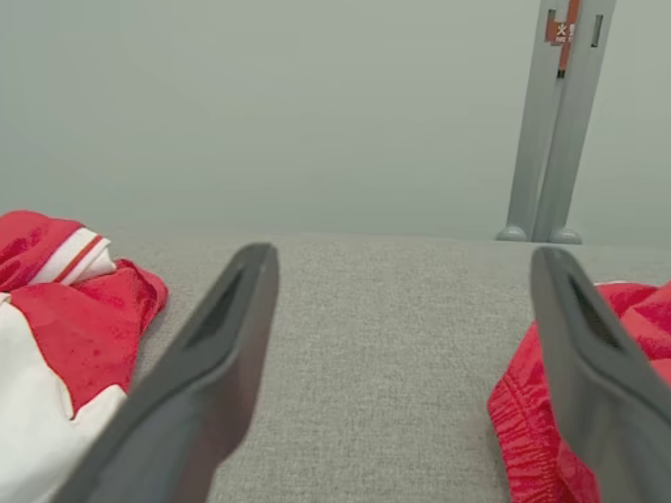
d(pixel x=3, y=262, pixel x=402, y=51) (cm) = 48.3
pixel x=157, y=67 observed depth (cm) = 70.8
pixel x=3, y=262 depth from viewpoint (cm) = 33.5
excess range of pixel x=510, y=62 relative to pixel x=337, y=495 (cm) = 42.7
